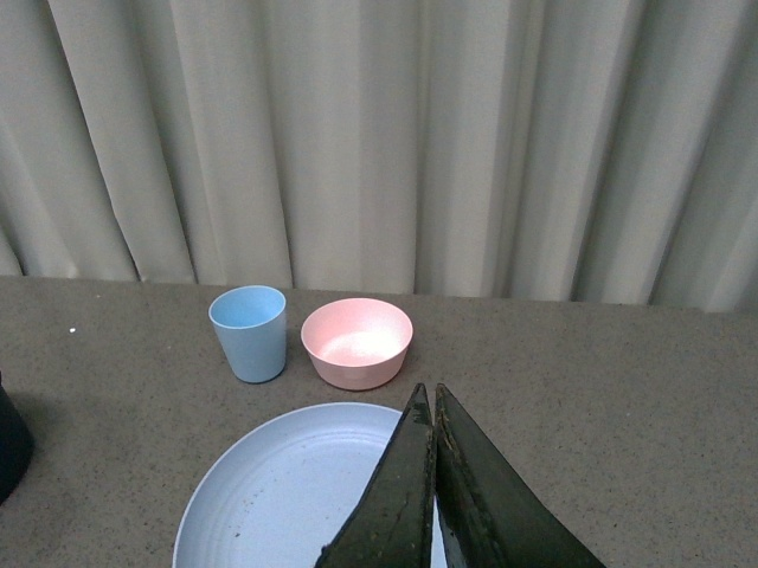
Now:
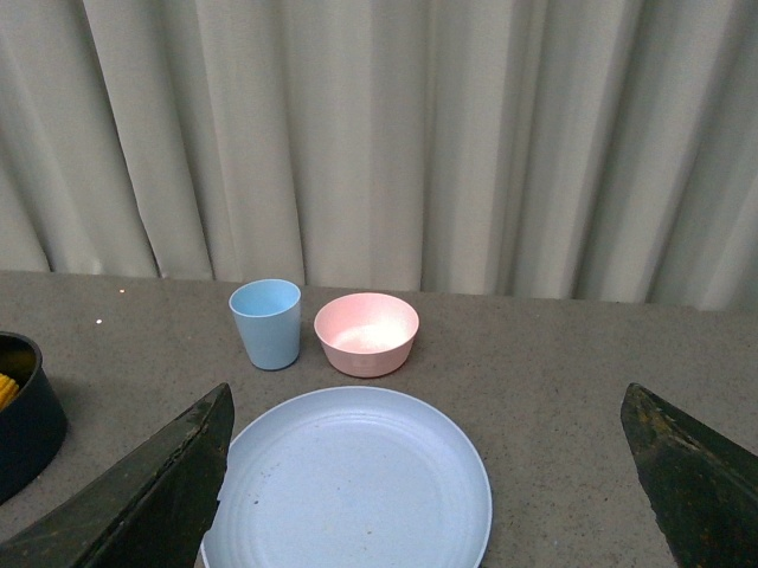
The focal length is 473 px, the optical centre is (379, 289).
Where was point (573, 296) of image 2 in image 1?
[574, 298]
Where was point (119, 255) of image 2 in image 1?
[95, 258]
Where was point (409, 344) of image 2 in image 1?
[402, 355]
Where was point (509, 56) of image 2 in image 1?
[508, 44]
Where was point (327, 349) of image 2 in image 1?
[315, 361]
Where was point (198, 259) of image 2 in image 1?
[179, 262]
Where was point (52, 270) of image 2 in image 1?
[24, 274]
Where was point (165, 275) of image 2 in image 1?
[144, 278]
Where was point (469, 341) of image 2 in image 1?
[466, 348]
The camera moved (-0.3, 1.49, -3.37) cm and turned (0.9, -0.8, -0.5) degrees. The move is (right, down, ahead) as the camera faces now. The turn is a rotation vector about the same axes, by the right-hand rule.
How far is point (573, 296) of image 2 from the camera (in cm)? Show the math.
Match in image 1: (574, 298)
Lens distortion: small
Without the rotation = (574, 298) rotated by (-0.9, 0.8, 0.5) degrees = (582, 307)
Parallax in y = 307 - 296 = 11 px
Pixels from centre = 307 - 289 = 18 px
Depth = (focal length * move down - pixels from centre * move ahead) / parallax = (473 * 1.49 - 18 * (-3.37)) / 11 = (704.77 - (-60.66)) / 11 = 765.43 / 11 = 69.6 cm
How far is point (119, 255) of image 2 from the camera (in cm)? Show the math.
Match in image 1: (95, 258)
Lens distortion: small
Without the rotation = (95, 258) rotated by (-0.9, 0.8, 0.5) degrees = (104, 263)
Parallax in x = 104 - 119 = -15 px
Pixels from centre = 104 - 379 = -275 px
Depth = (focal length * move right - pixels from centre * move ahead) / parallax = (473 * (-0.3) - (-275) * (-3.37)) / (-15) = (-141.9 - 926.75) / (-15) = -1068.65 / (-15) = 71.2 cm
